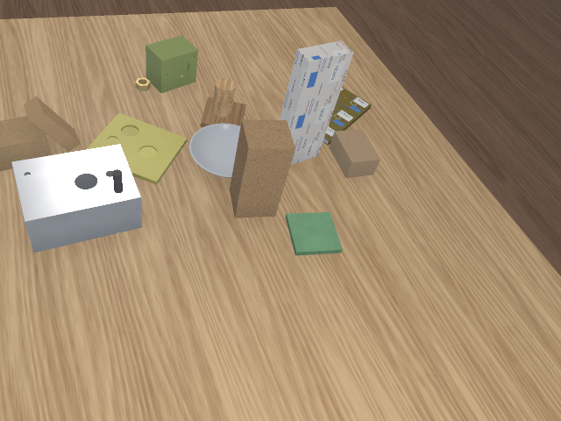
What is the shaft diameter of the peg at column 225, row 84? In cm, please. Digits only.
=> 3.9
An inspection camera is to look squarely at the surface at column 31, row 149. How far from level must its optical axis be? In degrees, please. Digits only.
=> 0
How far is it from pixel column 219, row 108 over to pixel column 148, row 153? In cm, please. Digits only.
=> 17.2
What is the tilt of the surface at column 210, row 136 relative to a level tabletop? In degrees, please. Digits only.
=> 38
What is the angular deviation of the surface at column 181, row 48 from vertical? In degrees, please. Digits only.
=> 90
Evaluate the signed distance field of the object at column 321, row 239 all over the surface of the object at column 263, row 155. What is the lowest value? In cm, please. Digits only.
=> 1.8
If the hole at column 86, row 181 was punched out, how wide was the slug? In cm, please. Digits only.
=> 3.3
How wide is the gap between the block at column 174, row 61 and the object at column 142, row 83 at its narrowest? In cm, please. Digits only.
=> 0.8
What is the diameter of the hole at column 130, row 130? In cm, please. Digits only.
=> 3.2
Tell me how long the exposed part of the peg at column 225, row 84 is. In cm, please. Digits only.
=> 6.5
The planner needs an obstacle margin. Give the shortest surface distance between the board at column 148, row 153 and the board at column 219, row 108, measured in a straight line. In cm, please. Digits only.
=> 5.1
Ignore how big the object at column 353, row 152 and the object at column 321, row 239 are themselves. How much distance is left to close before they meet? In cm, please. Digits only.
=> 10.7
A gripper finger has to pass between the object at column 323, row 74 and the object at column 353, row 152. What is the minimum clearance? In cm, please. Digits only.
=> 3.4
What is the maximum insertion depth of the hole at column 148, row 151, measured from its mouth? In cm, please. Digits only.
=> 0.3
